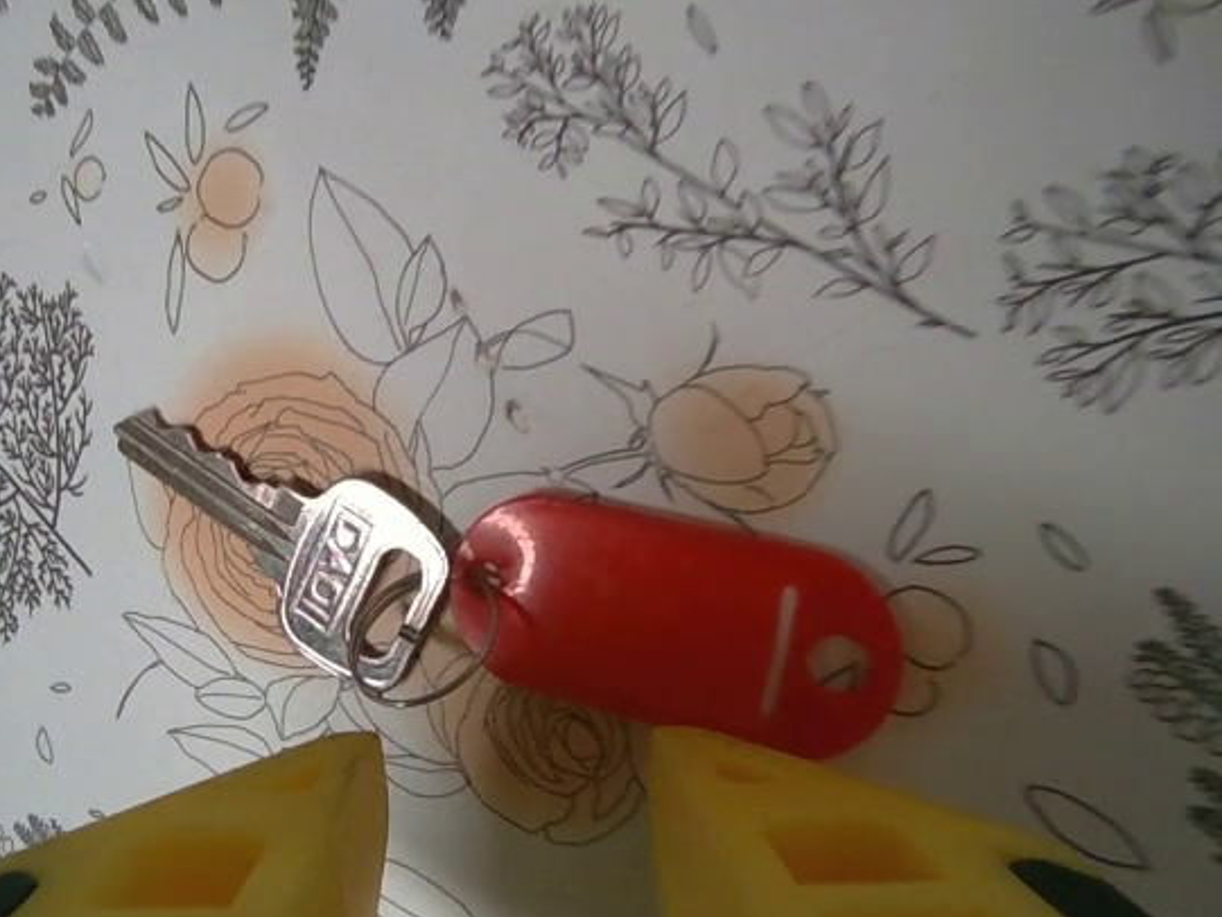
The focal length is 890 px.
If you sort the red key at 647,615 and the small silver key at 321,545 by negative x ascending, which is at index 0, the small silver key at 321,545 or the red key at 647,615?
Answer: the red key
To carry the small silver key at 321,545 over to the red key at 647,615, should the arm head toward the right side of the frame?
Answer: yes
